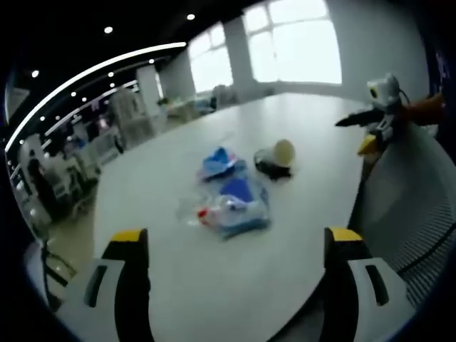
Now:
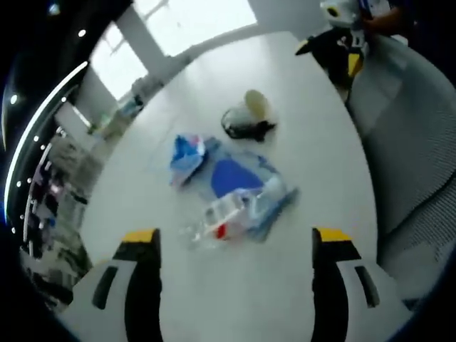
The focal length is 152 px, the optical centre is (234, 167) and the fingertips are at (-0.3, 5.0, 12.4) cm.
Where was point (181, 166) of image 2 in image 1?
[210, 166]
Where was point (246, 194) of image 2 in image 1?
[233, 201]
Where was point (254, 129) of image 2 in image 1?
[274, 169]
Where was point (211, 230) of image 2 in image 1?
[197, 209]
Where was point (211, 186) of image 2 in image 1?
[221, 191]
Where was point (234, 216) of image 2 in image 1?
[216, 210]
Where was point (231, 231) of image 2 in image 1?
[208, 218]
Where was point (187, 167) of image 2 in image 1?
[213, 169]
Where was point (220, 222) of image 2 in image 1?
[205, 207]
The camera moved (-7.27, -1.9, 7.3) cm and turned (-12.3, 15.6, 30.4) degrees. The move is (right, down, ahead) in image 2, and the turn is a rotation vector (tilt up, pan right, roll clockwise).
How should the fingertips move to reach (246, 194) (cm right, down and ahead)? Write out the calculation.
Match in image 1: (233, 201)
Lens distortion: small
Corrected for the turn = (233, 201) rotated by (12.3, -15.6, -30.4) degrees = (202, 176)
Disparity in x = 202 - 246 = -44 px
Pixels from centre = 202 - 234 = -32 px
Depth = (focal length * move right - pixels from centre * move ahead) / disparity = (152 * (-7.27) - (-32) * 7.3) / (-44) = (-1105.04 - (-233.6)) / (-44) = -871.44 / (-44) = 19.8 cm
Right of the camera = (x - centre x) * depth / focal length = (246 - 234) * 19.8 / 152 = 1.6 cm
Down from the camera = (y - centre y) * depth / focal length = (194 - 167) * 19.8 / 152 = 3.5 cm
From the fingertips = (right, down, depth) - fingertips = (1.6, 3.5, 19.8) - (-0.3, 5.0, 12.4) = (1.9, -1.5, 7.4) cm
Between the fingers? no
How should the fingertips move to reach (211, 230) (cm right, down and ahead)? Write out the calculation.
Match in image 1: (197, 209)
Lens distortion: small
Corrected for the turn = (197, 209) rotated by (12.3, -15.6, -30.4) degrees = (174, 203)
Disparity in x = 174 - 211 = -37 px
Pixels from centre = 174 - 234 = -60 px
Depth = (focal length * move right - pixels from centre * move ahead) / disparity = (152 * (-7.27) - (-60) * 7.3) / (-37) = (-1105.04 - (-438)) / (-37) = -667.04 / (-37) = 18.0 cm
Right of the camera: about -3.0 cm
Down from the camera: about 8.0 cm
From the fingertips = (right, down, depth) - fingertips = (-3.0, 8.0, 18.0) - (-0.3, 5.0, 12.4) = (-2.7, 3.0, 5.6) cm
Between the fingers? no
